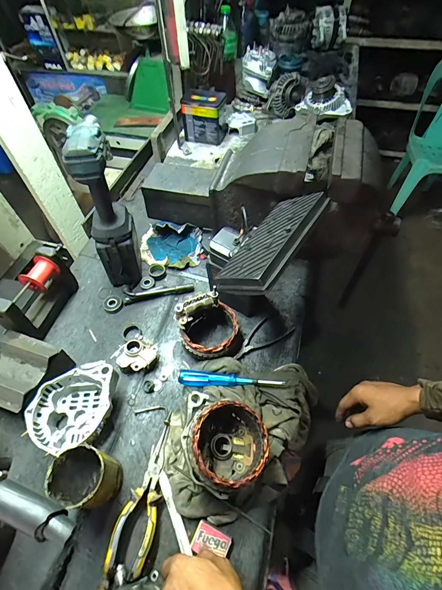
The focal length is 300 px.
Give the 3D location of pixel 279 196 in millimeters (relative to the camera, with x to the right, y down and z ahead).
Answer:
(113, -189, 579)

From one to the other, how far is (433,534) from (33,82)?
225.4 cm

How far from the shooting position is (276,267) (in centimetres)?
42.3

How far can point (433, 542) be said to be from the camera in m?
0.251

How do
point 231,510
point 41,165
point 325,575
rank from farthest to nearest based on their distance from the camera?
point 41,165 > point 231,510 > point 325,575

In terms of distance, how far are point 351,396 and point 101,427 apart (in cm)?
44.2

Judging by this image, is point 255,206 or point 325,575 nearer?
point 325,575

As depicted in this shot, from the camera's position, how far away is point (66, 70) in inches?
59.51

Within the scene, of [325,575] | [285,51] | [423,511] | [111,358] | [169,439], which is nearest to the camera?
[423,511]

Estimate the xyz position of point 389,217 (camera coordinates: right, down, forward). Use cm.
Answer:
(35.6, -16.5, 64.1)

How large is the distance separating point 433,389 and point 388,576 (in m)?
0.295

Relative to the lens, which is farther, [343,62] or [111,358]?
[343,62]

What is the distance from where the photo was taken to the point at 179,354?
63.3 centimetres

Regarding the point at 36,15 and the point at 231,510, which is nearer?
the point at 231,510

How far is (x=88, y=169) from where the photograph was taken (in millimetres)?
481

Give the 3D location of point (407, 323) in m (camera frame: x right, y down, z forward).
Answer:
(0.993, 0.149, 1.612)

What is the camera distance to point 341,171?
519 millimetres

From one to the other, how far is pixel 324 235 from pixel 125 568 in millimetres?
671

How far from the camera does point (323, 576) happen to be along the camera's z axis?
0.393 metres

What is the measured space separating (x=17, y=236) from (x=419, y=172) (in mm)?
2196

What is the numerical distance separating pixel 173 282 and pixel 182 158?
504 millimetres

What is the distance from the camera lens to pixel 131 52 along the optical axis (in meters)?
1.343

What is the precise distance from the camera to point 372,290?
1579 mm
